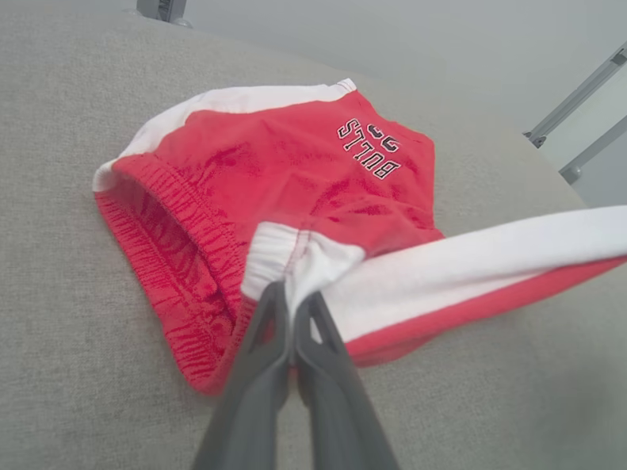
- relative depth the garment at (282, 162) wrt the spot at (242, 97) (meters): -0.039
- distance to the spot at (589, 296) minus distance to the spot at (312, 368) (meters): 0.328
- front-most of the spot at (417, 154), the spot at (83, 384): spot at (83, 384)
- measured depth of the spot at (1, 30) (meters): 0.260
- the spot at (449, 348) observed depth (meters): 0.268
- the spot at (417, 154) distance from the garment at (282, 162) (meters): 0.165
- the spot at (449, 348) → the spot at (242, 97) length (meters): 0.236
